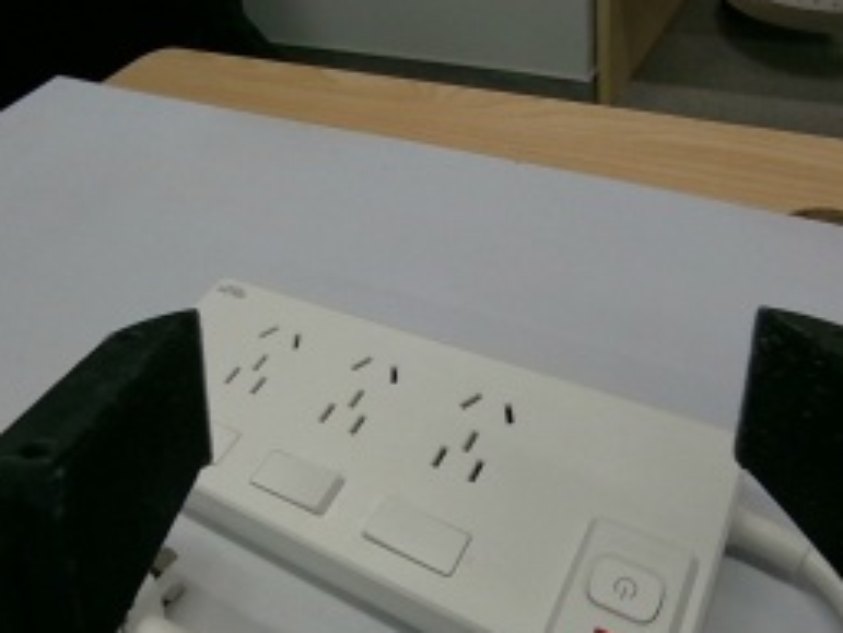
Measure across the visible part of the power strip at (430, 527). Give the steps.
Physical size ≈ 8.8 cm
Opposite edges: (402, 622), (483, 359)
Size in the image = √((483 - 402)² + (622 - 359)²) = 275 px
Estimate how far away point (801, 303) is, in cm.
27.3
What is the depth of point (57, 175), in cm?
45.1
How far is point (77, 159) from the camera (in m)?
0.463
